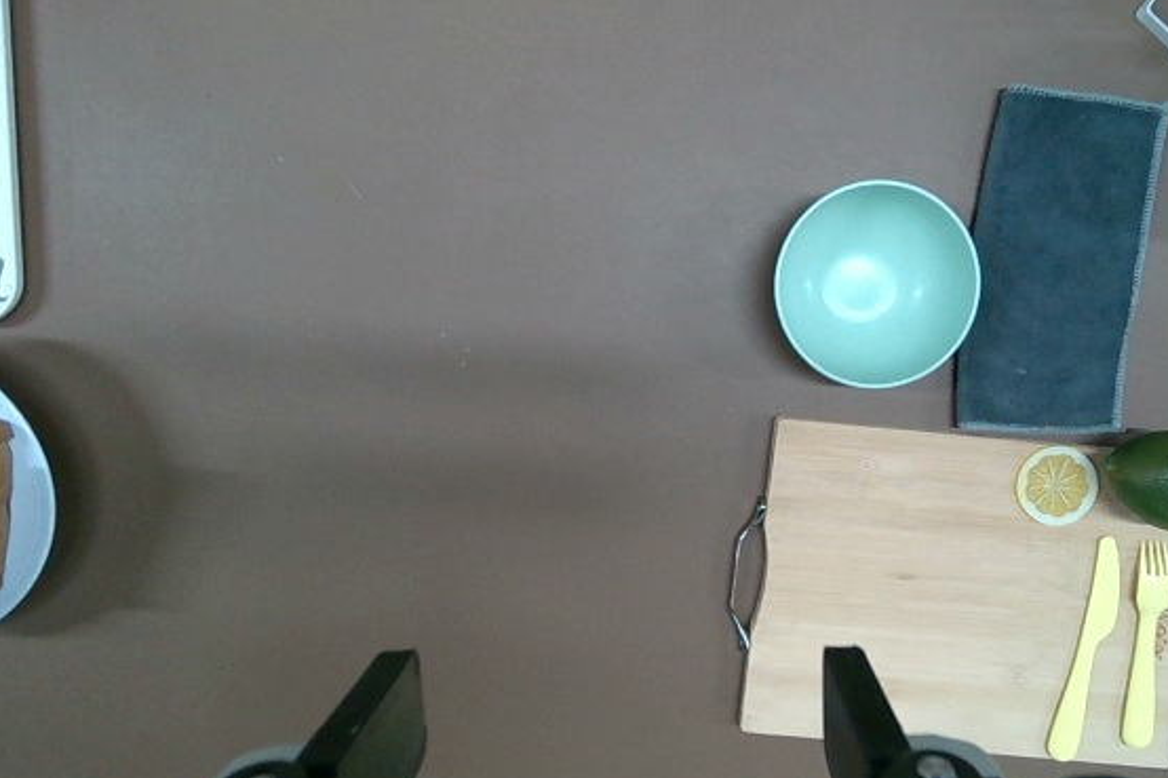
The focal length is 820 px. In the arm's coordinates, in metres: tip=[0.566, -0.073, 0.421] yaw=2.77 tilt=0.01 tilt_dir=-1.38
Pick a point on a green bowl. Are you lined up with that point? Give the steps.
Green bowl: pixel (876, 266)
Where the gripper would land: (660, 395)
Offset right in the image ≈ 0.150 m
Offset up in the image ≈ 0.089 m
Image right, in the arm's axes = (cos(yaw), sin(yaw)) = (cos(2.77), sin(2.77)) = (-0.932, 0.363)
Image up, in the arm's axes = (-sin(yaw), cos(yaw)) = (-0.363, -0.932)
Move = offset right × image right + offset up × image up = 0.150 × (-0.932, 0.363) + 0.089 × (-0.363, -0.932) = (-0.172, -0.028) m
Target = tip + move = (0.566, -0.073) + (-0.172, -0.028) = (0.394, -0.101) m
Length of the move = √((-0.172)² + (-0.028)²) = 0.174 m
Lined up (within 0.02 m)? 0.174 ≥ 0.02, so no
